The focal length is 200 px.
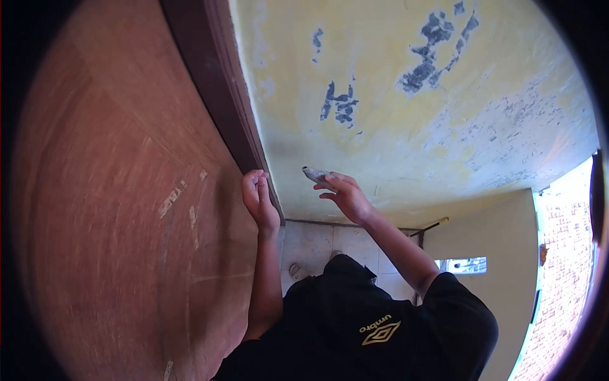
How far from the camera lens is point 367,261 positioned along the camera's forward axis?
1437 millimetres

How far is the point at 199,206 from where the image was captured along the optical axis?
0.33 meters

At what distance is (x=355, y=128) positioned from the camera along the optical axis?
419 millimetres

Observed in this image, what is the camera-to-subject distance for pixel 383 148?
48.2cm

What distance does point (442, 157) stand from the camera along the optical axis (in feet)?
1.52

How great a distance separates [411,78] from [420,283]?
42.3 cm

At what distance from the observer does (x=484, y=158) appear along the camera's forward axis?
41.2cm

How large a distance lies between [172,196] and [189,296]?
0.20 m

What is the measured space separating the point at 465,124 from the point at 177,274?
2.143 feet

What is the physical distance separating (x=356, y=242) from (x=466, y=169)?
1121 millimetres

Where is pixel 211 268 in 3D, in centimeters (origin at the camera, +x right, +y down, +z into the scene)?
(-22.3, 16.2, 39.1)

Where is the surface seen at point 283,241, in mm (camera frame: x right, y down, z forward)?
(-184, 330, 1459)

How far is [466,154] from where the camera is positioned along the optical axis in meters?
0.42

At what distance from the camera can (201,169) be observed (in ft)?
1.06

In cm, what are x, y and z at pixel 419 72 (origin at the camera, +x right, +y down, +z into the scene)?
(18.7, -21.0, 23.7)

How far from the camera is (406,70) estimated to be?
0.794 ft

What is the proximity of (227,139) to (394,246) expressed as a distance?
0.45 metres
